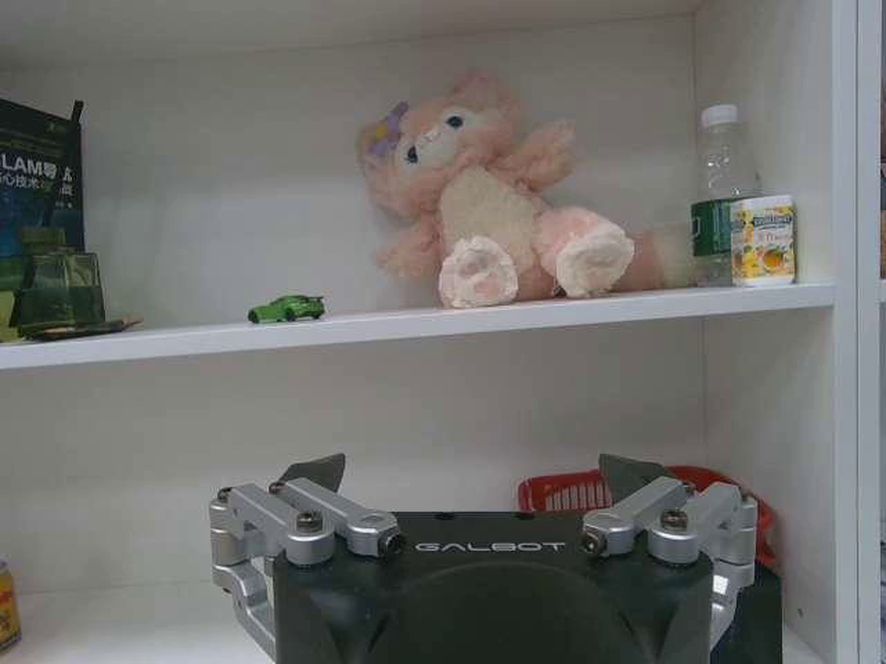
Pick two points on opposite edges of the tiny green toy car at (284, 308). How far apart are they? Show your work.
True size ≈ 8.0 cm
Edge pixels: (247, 312), (325, 305)
Size in the image = √((325 - 247)² + (312 - 305)²) = 78 px
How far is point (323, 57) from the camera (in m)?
0.657
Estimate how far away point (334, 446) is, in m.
0.707
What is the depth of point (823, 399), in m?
0.469
